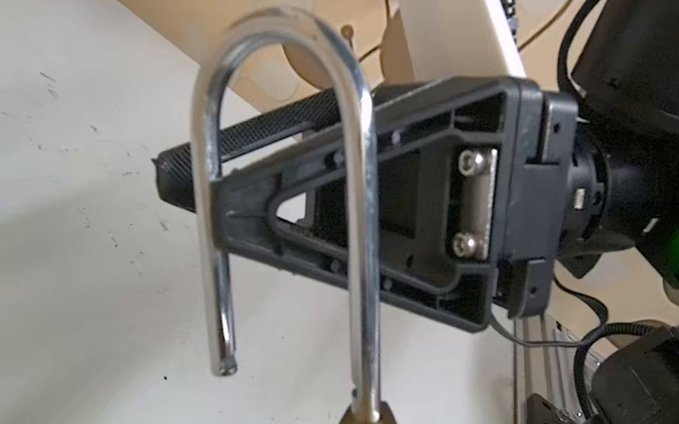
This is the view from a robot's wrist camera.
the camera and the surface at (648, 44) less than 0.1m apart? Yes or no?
no

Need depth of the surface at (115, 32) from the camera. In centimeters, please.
Estimated at 59.7cm.

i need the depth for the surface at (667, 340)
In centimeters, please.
Approximately 34.0cm.

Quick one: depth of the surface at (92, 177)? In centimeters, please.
About 39.2cm from the camera.

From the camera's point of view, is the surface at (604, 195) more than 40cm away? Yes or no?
no

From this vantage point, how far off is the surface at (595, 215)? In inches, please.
That's 7.7in.

